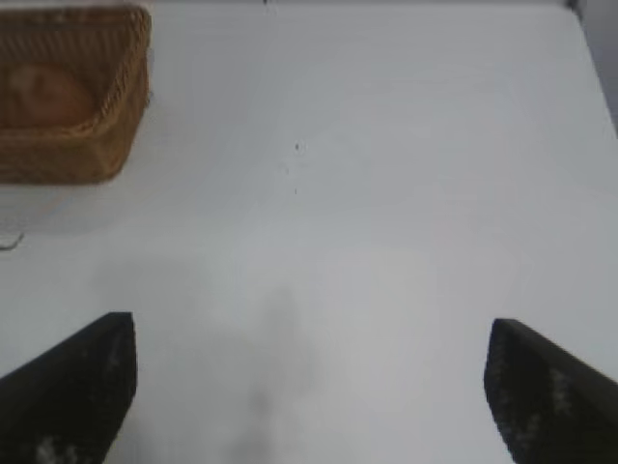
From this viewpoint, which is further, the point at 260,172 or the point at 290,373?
the point at 260,172

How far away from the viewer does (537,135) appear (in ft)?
1.849

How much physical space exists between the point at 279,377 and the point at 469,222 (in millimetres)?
240

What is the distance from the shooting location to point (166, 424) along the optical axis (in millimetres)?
349

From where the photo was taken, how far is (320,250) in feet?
1.523

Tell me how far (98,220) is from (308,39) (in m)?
0.393

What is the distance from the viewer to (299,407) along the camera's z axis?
357 mm

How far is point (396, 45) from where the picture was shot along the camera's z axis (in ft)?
2.251

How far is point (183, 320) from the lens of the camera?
1.354ft

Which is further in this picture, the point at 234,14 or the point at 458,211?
the point at 234,14

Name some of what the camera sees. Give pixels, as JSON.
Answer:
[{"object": "basket", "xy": [73, 154]}]

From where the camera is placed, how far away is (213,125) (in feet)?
1.927

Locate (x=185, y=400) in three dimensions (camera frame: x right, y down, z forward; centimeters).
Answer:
(-9.2, 13.0, 36.2)

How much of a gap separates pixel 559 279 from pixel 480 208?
0.331 ft

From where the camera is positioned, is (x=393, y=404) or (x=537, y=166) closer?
(x=393, y=404)

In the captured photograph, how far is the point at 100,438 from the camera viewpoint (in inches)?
4.10

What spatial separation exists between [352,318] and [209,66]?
42.3 cm

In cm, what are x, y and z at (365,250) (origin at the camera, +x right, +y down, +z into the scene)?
(5.0, 2.8, 46.3)
